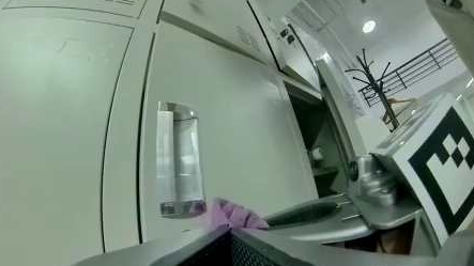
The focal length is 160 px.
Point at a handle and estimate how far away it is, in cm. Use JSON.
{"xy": [180, 173], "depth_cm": 13.9}
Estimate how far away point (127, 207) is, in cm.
11.9
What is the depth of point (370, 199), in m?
0.082
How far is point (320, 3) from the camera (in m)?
3.010
